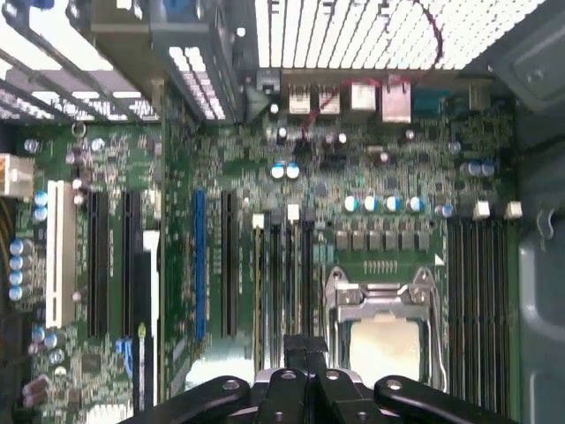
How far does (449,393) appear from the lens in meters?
0.220

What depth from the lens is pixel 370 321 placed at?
216 millimetres

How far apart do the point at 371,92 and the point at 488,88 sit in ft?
0.239

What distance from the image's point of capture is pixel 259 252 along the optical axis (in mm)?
204

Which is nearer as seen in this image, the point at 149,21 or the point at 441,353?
the point at 149,21

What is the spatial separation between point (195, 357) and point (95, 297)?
7.1 cm

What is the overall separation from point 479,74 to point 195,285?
0.666 feet

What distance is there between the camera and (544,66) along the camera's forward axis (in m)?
0.156

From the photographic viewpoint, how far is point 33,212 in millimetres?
217

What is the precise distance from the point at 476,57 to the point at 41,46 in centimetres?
19.7

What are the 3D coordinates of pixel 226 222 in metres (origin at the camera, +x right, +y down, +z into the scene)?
(-0.034, 0.003, 0.220)

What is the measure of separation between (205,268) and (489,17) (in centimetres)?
19.4

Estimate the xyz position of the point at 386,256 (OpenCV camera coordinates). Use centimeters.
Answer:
(6.7, 2.5, 22.4)

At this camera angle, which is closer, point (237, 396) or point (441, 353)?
point (237, 396)

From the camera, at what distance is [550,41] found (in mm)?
147

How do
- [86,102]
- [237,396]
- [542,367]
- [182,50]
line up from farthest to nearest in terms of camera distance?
[542,367] > [86,102] > [182,50] > [237,396]

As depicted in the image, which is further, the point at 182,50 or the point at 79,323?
the point at 79,323

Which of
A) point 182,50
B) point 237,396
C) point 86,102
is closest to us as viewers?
point 237,396

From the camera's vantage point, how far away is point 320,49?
17.0cm

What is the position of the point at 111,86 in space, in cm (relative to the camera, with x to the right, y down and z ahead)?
(-8.1, -6.2, 16.5)

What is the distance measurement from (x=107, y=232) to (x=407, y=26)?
20.1 centimetres

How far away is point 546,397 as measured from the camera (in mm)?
208

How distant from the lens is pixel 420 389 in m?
0.104
